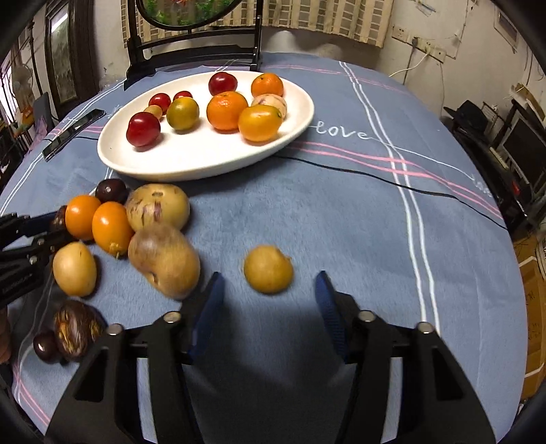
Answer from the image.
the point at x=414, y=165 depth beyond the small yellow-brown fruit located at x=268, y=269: 8.2 cm
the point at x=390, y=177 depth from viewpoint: 17.9 cm
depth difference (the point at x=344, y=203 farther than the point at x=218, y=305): 5.3 cm
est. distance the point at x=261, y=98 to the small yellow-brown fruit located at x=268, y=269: 18.4 cm
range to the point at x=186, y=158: 18.3 cm
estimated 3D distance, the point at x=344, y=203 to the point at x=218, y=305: 12.0 cm
